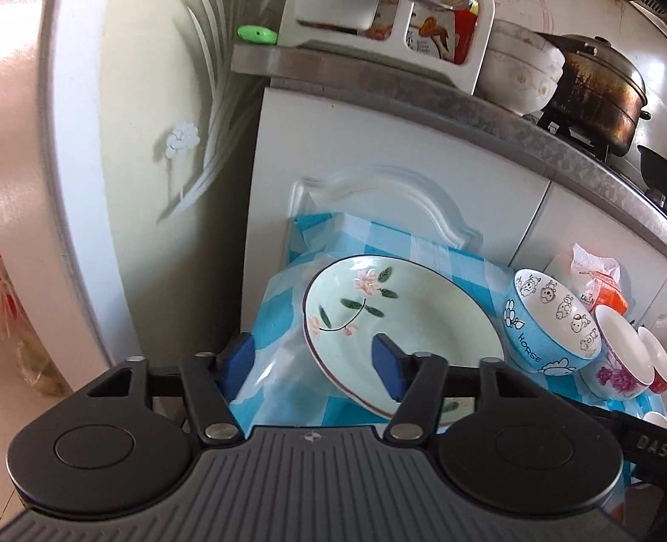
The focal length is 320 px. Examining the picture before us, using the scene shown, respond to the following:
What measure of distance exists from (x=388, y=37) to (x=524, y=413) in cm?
37.6

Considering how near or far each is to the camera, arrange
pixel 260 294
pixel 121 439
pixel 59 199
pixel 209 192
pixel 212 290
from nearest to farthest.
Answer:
pixel 121 439 → pixel 59 199 → pixel 209 192 → pixel 260 294 → pixel 212 290

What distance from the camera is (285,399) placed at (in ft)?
0.613

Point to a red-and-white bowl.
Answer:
(658,362)

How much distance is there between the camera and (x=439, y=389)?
8.0 centimetres

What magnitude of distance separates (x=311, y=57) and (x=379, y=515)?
38.4 cm

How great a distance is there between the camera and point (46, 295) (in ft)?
0.831

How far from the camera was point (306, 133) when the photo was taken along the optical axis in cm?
37.1

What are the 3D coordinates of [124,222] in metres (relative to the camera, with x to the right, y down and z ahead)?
(-0.243, -0.056, 0.308)

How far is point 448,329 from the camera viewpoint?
27.6 centimetres

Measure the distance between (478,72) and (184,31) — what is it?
13.67 inches

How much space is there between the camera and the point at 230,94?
38.3 cm

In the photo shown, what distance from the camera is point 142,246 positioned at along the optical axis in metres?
0.359

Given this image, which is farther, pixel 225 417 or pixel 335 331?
pixel 335 331

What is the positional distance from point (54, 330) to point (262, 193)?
1.195ft

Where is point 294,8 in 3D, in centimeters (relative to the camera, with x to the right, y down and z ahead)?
(-3.9, -29.0, 25.7)

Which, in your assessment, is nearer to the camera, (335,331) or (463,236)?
(335,331)

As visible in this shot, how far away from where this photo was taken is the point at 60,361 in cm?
37.9
